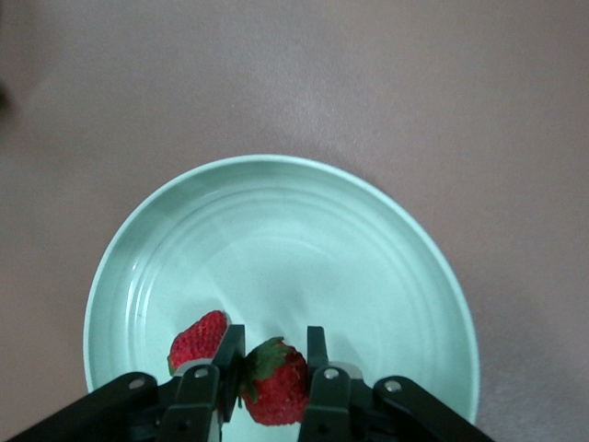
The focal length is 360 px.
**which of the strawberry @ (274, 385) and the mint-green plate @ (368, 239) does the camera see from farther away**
The mint-green plate

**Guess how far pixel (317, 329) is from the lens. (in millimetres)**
156 millimeters

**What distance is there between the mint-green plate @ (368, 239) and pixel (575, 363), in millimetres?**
113 millimeters

